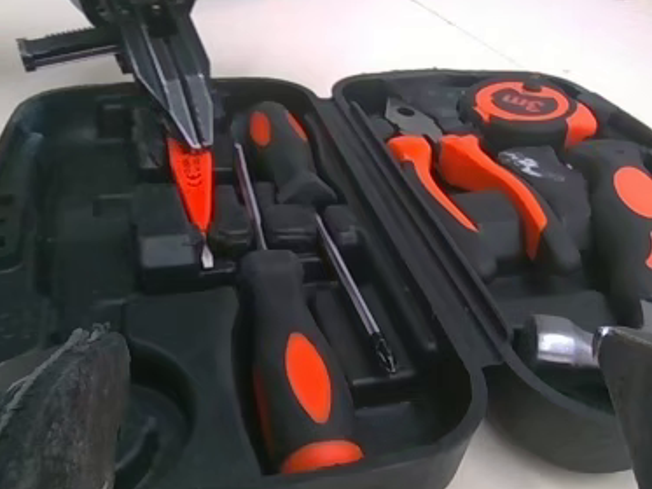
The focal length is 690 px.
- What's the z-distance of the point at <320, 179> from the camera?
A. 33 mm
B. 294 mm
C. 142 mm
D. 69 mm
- B
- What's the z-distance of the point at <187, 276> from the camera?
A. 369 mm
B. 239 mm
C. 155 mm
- B
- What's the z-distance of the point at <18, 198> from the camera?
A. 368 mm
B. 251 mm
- B
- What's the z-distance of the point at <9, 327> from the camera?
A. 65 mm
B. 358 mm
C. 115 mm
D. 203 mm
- D
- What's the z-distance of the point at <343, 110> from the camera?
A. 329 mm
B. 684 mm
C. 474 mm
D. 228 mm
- A
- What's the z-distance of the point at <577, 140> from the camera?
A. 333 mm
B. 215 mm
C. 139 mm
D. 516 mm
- A
